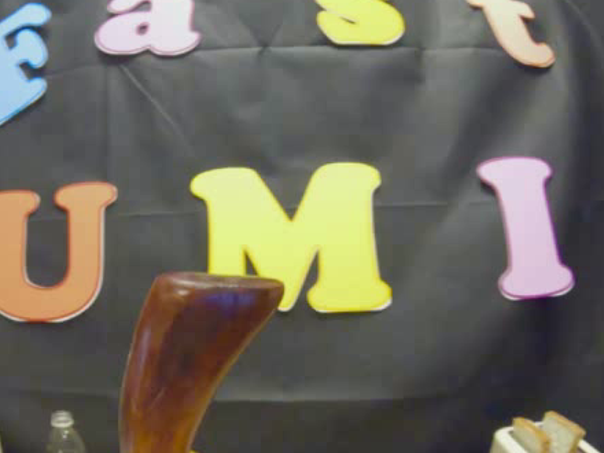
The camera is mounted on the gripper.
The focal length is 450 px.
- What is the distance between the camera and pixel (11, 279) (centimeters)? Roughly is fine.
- 72 cm.
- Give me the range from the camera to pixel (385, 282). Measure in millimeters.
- 788 mm.
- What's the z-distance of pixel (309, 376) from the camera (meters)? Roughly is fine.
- 0.74 m.
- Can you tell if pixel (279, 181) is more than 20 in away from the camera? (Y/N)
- Y.
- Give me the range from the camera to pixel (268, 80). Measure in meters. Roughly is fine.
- 0.87 m.
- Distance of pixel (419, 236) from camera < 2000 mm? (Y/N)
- Y.
